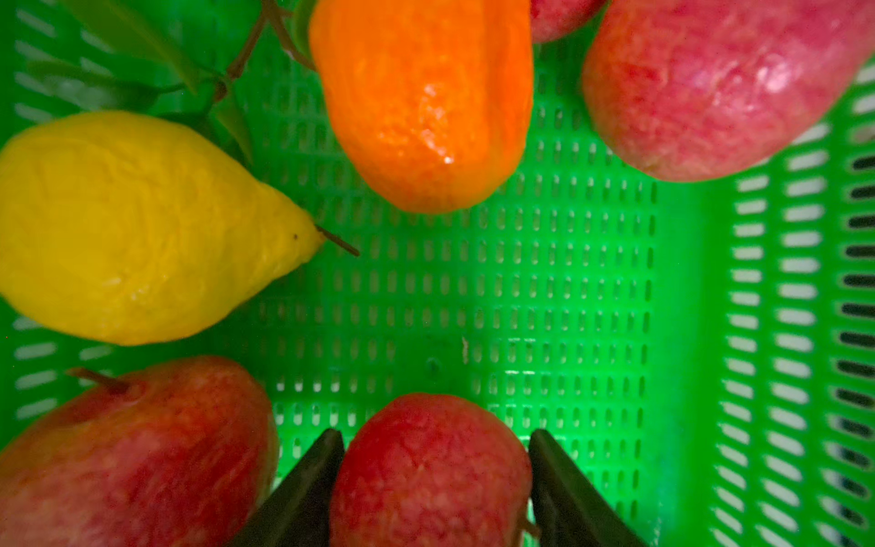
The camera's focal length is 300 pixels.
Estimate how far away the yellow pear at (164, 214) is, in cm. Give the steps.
True span: about 4.9 cm
Endpoints: (164, 120), (164, 342)
Apparent span = 342 - 120 = 222 px
Depth = focal length * true span / apparent span = 300 * 4.9 / 222 = 6.6 cm
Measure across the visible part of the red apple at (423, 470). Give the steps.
True span: about 4.5 cm
Endpoints: (340, 470), (531, 470)
Apparent span = 531 - 340 = 191 px
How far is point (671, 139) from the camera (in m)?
0.077
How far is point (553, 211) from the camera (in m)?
0.113
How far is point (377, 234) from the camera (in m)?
0.108
